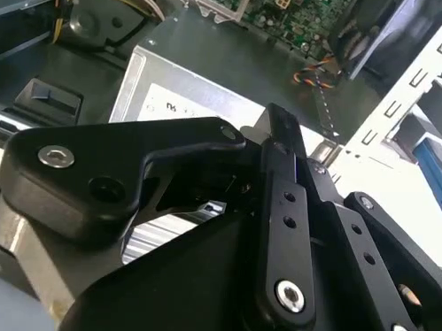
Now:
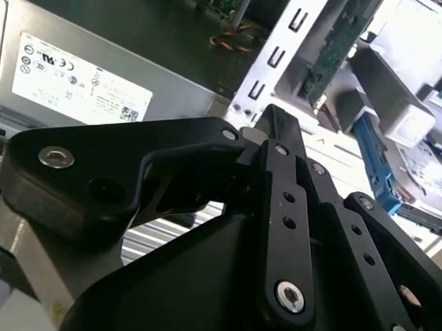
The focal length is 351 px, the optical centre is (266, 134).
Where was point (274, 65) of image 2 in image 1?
[389, 116]
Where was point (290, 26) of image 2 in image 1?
[411, 83]
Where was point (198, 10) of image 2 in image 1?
[269, 42]
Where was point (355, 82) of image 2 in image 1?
[415, 109]
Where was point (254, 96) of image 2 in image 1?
[366, 143]
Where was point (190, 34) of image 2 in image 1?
[278, 72]
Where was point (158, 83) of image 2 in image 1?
hidden
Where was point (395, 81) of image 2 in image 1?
out of view
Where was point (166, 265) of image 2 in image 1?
on the gripper
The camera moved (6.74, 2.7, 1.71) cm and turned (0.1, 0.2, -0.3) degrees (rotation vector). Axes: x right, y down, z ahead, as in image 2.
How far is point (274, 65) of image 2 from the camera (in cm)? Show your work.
Match in image 1: (389, 116)
Lens distortion: small
Without the rotation = (389, 116) rotated by (-0.1, -0.2, 0.3) degrees = (388, 117)
Parallax in x = 388 - 274 = 114 px
Pixels from centre = 388 - 266 = 122 px
Depth = (focal length · move right - pixels from centre · move ahead) / parallax = (351 · 6.74 - 122 · 1.71) / 114 = (2365.74 - 208.62) / 114 = 2157.12 / 114 = 18.9 cm
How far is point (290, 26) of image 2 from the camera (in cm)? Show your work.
Match in image 1: (411, 83)
Lens distortion: small
Without the rotation = (411, 83) rotated by (-0.1, -0.2, 0.3) degrees = (410, 84)
Parallax in x = 410 - 290 = 120 px
Pixels from centre = 410 - 266 = 144 px
Depth = (focal length · move right - pixels from centre · move ahead) / parallax = (351 · 6.74 - 144 · 1.71) / 120 = (2365.74 - 246.24) / 120 = 2119.5 / 120 = 17.7 cm
